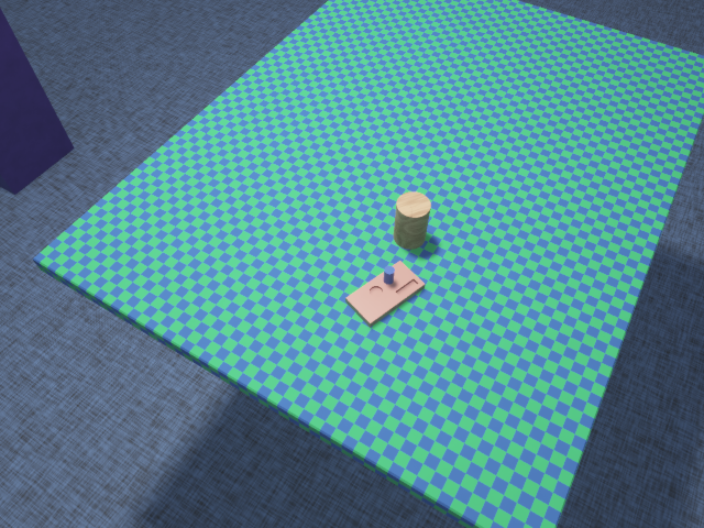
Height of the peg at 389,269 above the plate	2 cm
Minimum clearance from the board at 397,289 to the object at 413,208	3 cm
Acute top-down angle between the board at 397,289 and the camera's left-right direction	39 degrees
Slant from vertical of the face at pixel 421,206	90 degrees
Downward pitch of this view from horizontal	54 degrees
